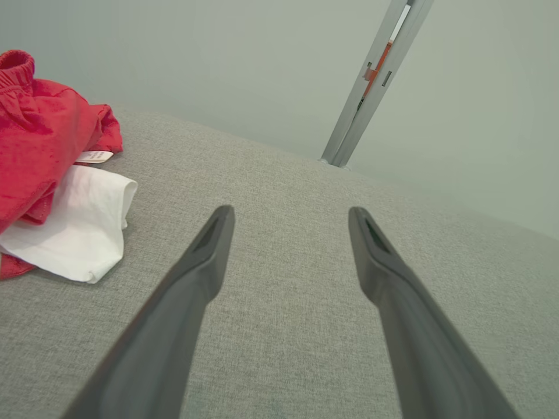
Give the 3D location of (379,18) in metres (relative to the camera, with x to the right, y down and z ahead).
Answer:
(0.208, -0.398, 0.564)

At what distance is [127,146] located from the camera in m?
0.319

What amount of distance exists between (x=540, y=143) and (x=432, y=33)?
433mm

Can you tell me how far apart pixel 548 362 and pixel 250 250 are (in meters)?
0.314

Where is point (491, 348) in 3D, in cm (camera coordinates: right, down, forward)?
(19.5, 12.9, 25.5)

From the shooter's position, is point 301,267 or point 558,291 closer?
point 301,267

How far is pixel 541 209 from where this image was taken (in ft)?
2.729

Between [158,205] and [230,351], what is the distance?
14.6cm

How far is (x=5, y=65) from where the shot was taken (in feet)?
0.695

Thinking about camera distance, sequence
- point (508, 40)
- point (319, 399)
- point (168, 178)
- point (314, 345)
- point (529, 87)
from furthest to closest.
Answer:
point (529, 87) → point (508, 40) → point (168, 178) → point (314, 345) → point (319, 399)

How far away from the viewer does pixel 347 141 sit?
2.417ft

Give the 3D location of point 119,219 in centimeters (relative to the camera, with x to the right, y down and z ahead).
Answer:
(-11.4, 0.7, 20.2)

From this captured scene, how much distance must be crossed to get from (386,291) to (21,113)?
0.242 m

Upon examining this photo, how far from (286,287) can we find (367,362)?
0.081m

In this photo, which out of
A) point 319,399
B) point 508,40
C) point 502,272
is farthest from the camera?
point 508,40

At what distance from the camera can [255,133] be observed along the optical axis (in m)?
0.733

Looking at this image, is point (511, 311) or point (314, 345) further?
point (511, 311)

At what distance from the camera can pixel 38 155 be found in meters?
0.174

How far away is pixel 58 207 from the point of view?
0.204 m

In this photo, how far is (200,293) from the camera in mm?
75

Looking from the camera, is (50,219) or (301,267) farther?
(301,267)

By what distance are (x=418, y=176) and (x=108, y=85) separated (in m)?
0.843

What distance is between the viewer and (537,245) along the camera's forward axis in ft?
1.580
